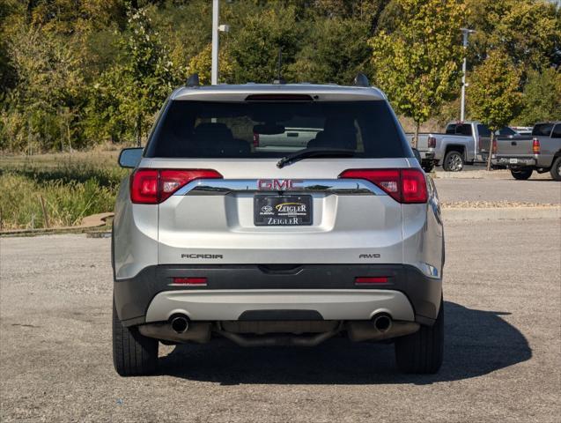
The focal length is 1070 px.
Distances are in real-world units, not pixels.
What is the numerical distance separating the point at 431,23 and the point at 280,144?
1301 inches

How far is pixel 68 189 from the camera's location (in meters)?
21.5

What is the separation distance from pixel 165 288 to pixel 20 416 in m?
1.09

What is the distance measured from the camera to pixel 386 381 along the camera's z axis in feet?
22.6

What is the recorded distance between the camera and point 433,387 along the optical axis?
22.0ft

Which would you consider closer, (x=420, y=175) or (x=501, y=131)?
(x=420, y=175)

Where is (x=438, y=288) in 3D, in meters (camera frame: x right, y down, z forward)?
(0.94, 0.46, 6.38)

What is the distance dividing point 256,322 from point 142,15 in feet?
93.7

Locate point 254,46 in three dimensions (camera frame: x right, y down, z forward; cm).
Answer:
(-147, -916, 5947)

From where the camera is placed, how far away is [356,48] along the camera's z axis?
2539 inches

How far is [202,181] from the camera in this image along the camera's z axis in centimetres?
607

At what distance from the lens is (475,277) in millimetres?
12375

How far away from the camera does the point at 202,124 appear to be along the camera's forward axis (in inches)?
252

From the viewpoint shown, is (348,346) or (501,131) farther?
(501,131)

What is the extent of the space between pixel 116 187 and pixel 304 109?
59.3 ft

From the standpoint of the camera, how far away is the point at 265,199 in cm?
605

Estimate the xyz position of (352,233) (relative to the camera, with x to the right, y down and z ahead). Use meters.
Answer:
(0.41, 0.13, 6.06)

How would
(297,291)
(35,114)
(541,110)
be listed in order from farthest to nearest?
(541,110) → (35,114) → (297,291)

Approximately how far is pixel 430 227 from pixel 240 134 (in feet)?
4.14

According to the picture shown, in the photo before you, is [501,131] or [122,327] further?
[501,131]

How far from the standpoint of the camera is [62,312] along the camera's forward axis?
9.97m

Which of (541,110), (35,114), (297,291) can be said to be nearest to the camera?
(297,291)

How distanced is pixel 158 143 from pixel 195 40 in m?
67.3
